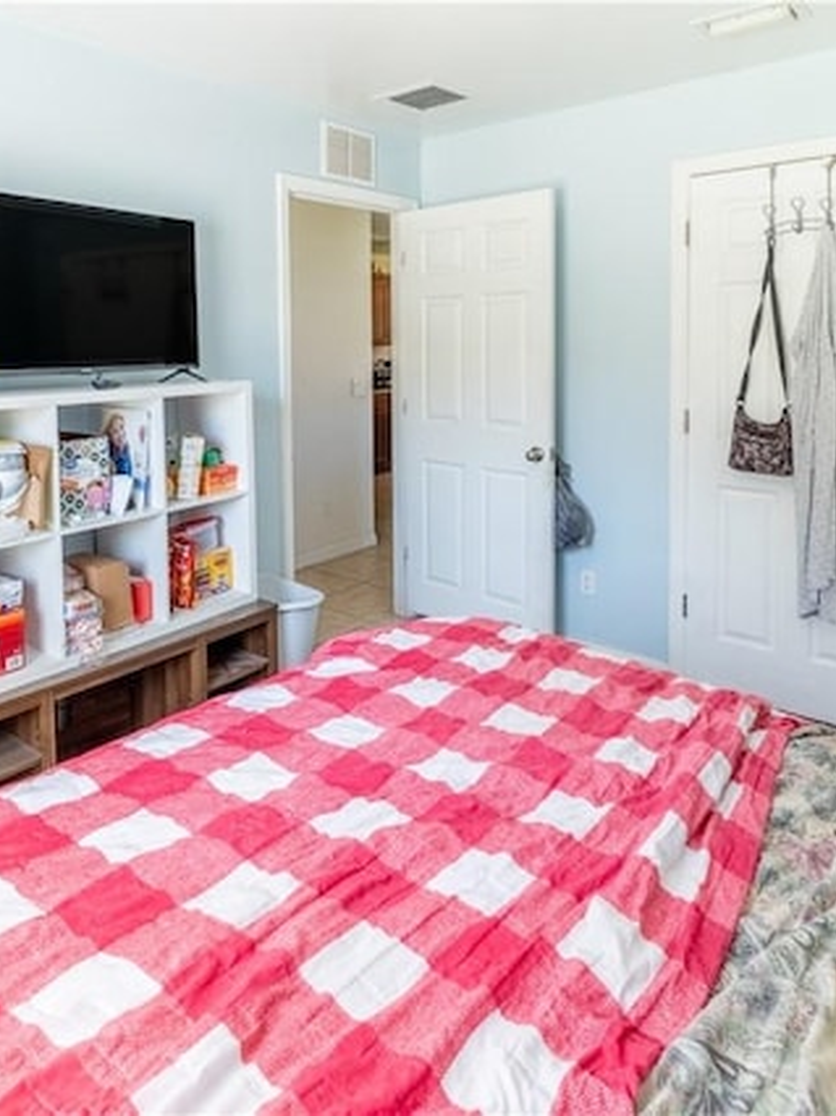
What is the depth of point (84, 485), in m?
2.779
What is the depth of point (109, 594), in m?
2.880
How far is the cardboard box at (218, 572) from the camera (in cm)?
327.3
